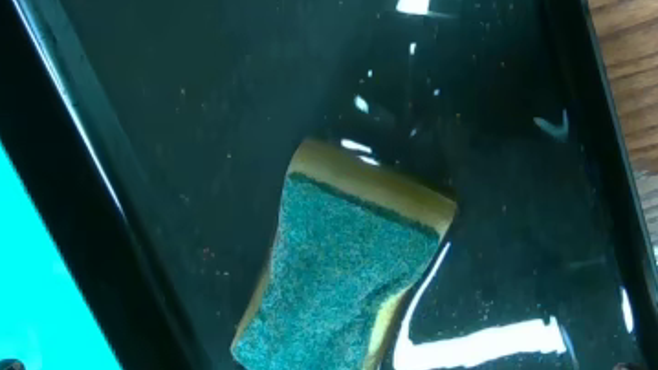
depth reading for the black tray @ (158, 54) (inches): 8.5
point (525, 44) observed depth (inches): 7.3
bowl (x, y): Not visible.
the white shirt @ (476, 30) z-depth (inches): White shirt not found.
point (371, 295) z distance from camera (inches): 7.9
